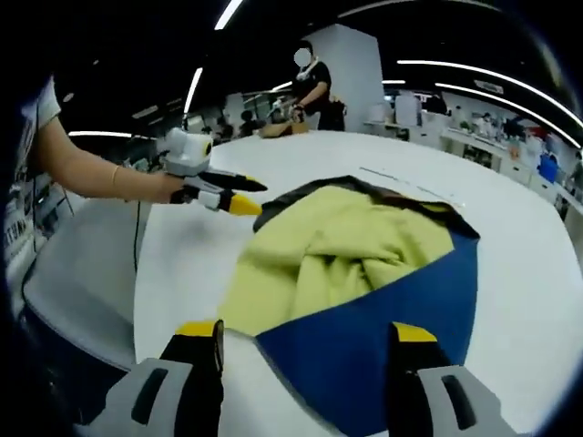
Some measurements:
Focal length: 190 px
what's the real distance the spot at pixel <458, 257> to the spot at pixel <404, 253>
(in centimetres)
Best guess: 8.0 cm.

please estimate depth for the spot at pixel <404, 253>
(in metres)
Close to 0.194 m.

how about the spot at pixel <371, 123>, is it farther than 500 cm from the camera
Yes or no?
No

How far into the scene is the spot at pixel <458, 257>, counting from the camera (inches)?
The spot at pixel <458, 257> sits about 7.0 in away.

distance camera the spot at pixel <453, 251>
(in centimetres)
About 18.6 cm.

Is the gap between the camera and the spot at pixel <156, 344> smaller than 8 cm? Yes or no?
No

